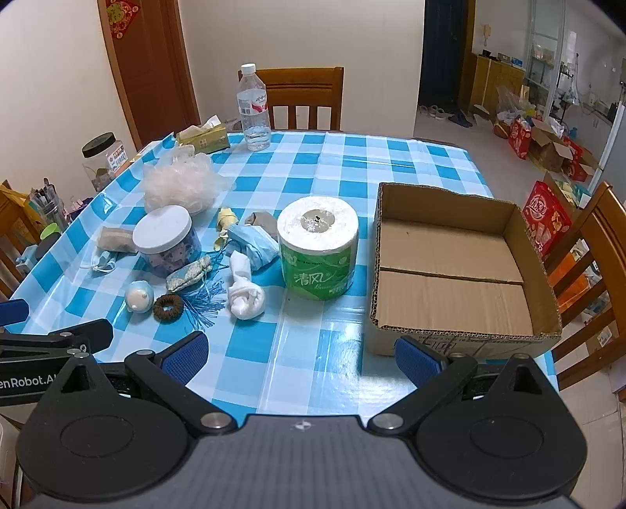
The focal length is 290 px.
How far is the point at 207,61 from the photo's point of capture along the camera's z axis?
1745mm

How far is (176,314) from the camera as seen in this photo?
14.38 inches

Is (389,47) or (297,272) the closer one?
(297,272)

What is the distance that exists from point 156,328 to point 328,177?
42.6cm

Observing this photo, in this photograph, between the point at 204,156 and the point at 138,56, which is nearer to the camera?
the point at 204,156

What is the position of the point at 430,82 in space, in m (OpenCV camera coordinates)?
(1.636, -2.422, 2.962)

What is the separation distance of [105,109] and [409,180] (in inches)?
61.26

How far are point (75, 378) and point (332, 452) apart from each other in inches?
3.30

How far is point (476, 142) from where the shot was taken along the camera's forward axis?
2364 millimetres

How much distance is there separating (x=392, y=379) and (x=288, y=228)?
0.690 feet

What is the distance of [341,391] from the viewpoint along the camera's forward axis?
0.989 feet

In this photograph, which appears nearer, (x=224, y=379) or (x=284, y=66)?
(x=224, y=379)

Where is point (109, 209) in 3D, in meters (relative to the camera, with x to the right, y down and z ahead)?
(-0.439, -0.134, 0.542)

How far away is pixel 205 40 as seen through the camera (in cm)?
160.6

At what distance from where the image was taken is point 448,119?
273.0cm

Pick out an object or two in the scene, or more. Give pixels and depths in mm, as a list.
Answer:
- toilet paper roll (319, 247): 311 mm
- pale bath pouf (180, 182): 423 mm
- white rolled sock (245, 292): 358 mm
- empty cardboard box (454, 266): 386 mm
- blue face mask (254, 245): 404 mm
- brown hair scrunchie (168, 308): 381 mm

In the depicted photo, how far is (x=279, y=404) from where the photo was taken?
29.4 centimetres

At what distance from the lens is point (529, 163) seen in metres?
2.15
